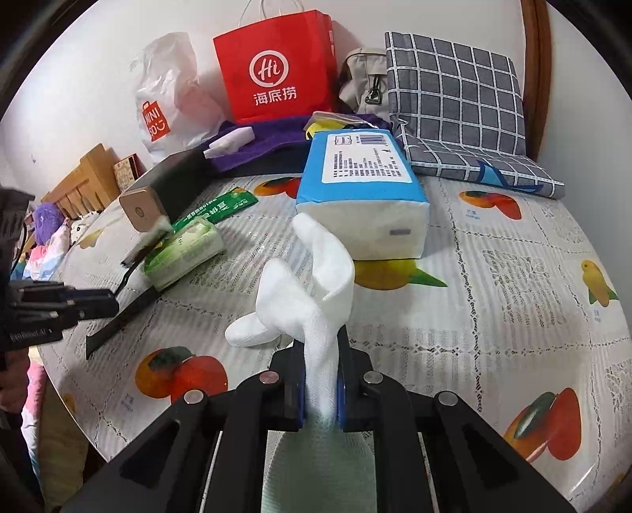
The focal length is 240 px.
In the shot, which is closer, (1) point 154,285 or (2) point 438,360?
(2) point 438,360

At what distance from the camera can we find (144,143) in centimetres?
44.4

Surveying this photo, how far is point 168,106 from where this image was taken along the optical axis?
353 millimetres

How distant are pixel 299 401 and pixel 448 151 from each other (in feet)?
1.166

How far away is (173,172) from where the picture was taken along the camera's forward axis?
24.9 cm

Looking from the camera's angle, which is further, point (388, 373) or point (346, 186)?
point (346, 186)

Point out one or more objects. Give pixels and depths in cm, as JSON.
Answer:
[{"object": "fruit-print tablecloth", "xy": [513, 299], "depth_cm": 13.9}, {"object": "blue tissue pack", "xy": [363, 197], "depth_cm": 14.5}, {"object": "white glove", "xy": [320, 322], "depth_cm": 9.6}]

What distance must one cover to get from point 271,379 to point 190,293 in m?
0.143

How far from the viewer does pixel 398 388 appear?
0.068 metres

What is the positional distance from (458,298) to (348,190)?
0.106 meters

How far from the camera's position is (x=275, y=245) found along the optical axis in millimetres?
209

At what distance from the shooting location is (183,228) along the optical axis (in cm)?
19.8

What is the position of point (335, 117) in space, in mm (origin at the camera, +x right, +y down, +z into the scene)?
(20, -228, 315)

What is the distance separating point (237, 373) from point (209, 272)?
0.322 ft

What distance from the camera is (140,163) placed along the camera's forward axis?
0.685 metres

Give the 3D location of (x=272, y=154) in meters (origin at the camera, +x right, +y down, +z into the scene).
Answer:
(-0.064, -0.146, 0.284)

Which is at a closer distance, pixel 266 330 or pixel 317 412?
pixel 317 412

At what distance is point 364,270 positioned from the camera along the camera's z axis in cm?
17.6
